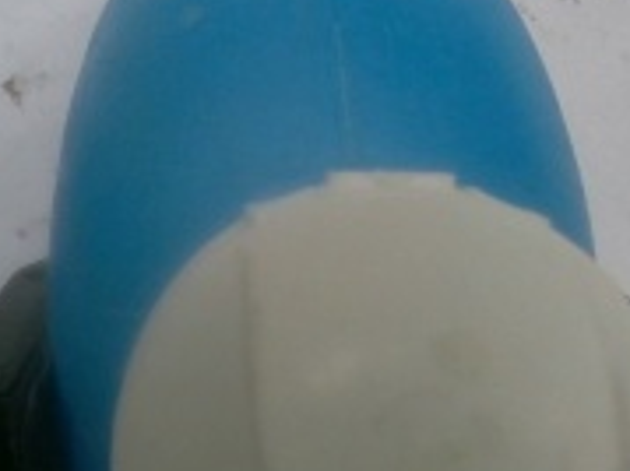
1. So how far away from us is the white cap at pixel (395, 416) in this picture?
around 54 millimeters
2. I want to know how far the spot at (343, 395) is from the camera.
around 54 millimeters
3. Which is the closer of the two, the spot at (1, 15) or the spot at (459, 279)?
the spot at (459, 279)
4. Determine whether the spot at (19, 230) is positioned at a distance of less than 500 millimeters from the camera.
yes
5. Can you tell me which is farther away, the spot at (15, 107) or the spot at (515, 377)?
the spot at (15, 107)
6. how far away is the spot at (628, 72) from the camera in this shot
around 243 millimeters
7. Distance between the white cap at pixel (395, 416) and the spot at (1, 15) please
around 206 millimeters
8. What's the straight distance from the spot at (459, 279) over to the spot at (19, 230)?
around 191 millimeters
